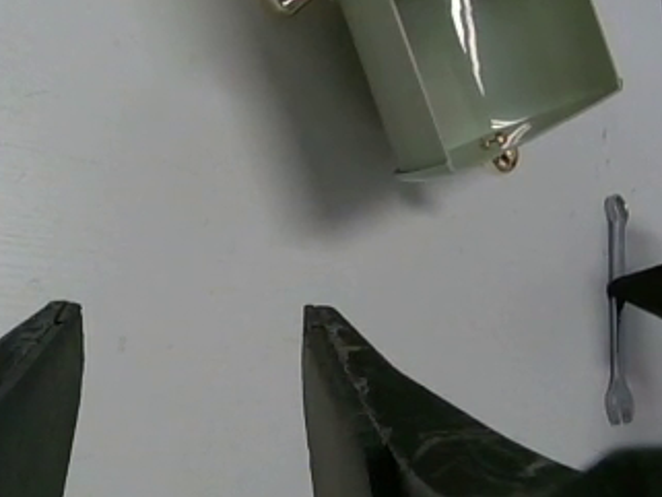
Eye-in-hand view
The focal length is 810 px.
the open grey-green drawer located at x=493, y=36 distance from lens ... 46.6 centimetres
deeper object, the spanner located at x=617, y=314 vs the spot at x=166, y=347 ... the spanner located at x=617, y=314
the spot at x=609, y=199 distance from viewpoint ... 71.2 centimetres
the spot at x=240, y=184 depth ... 41.8 centimetres
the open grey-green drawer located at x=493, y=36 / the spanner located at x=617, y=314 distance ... 30.9 centimetres
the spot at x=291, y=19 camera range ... 46.5 centimetres
